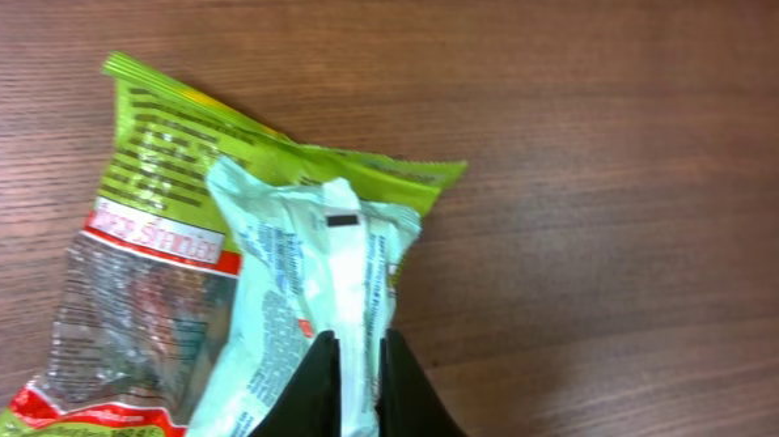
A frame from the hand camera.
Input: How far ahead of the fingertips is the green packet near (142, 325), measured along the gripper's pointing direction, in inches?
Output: 1.9 inches
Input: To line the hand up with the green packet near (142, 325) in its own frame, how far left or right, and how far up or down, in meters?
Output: 0.079 meters to the left, 0.035 meters down
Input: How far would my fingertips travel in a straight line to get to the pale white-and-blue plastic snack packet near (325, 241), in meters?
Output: 0.036 meters
